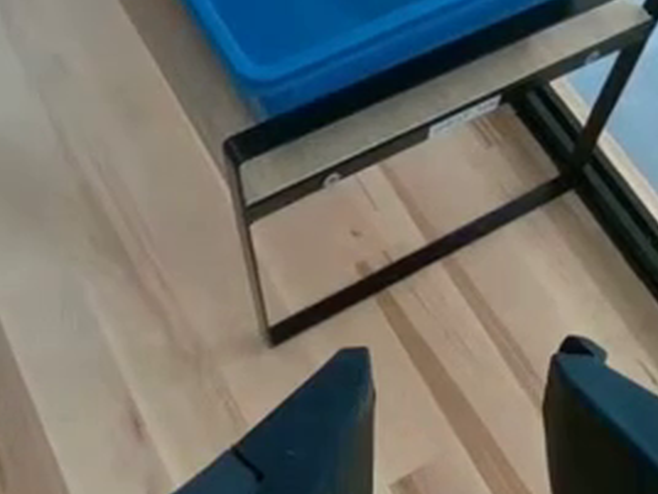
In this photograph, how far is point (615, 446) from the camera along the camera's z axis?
7.8 cm

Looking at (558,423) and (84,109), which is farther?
(84,109)

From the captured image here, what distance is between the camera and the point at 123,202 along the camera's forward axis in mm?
463

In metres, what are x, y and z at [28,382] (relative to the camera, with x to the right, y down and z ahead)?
(-0.151, 0.068, 0.417)

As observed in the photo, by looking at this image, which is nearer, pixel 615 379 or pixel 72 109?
pixel 615 379

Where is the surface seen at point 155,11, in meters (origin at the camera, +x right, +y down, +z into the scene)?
(-0.070, -0.096, 0.332)

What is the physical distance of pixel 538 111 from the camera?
477mm

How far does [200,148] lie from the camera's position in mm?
480

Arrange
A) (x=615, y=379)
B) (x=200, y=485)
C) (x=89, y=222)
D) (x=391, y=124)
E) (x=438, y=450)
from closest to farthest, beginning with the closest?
(x=200, y=485) < (x=615, y=379) < (x=391, y=124) < (x=438, y=450) < (x=89, y=222)

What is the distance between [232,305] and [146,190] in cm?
8.8

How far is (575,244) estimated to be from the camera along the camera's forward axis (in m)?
0.458

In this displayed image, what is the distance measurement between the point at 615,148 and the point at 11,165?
35.6 cm

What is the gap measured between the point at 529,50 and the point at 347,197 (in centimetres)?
18.0

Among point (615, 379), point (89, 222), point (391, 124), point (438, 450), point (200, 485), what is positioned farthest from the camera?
point (89, 222)

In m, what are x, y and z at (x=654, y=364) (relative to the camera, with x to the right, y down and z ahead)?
(0.180, 0.065, 0.427)

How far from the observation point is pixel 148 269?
1.462 ft

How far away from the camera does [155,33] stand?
1.084 feet

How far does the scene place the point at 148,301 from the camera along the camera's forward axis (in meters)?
0.437

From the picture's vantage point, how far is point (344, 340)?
43.1cm

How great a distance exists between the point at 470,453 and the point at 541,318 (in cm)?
8.7

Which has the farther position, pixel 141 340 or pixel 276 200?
pixel 141 340

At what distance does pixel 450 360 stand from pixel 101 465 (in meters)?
0.184

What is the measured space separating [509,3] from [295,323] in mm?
214
